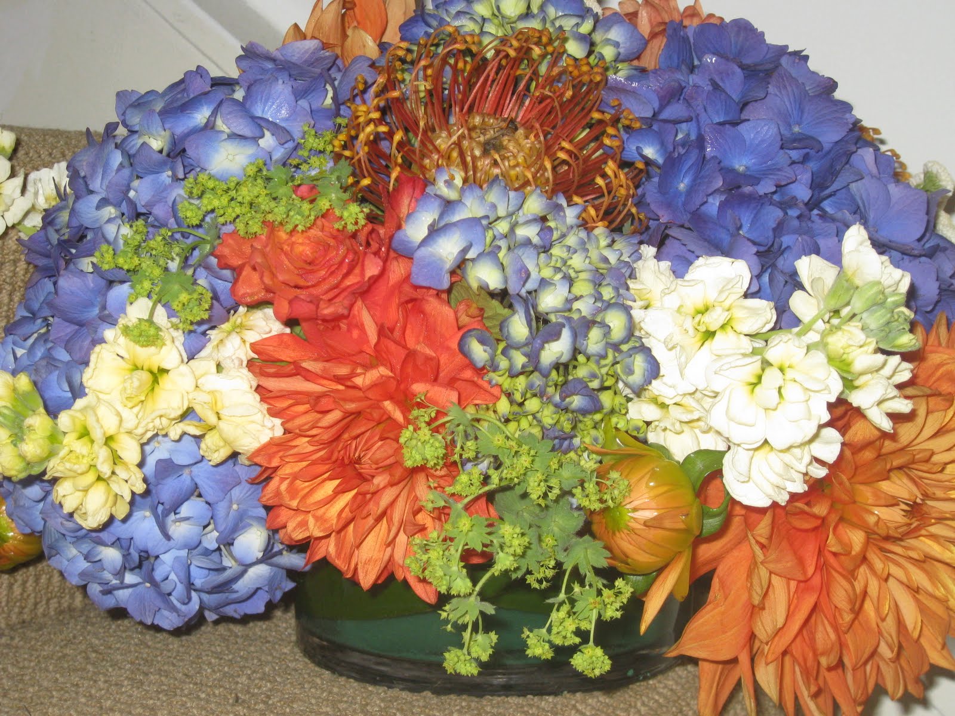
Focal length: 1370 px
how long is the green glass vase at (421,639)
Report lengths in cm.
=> 15.4
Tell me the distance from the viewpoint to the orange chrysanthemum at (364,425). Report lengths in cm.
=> 47.9
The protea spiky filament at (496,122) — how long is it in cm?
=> 11.3
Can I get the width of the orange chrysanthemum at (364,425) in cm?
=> 11.0
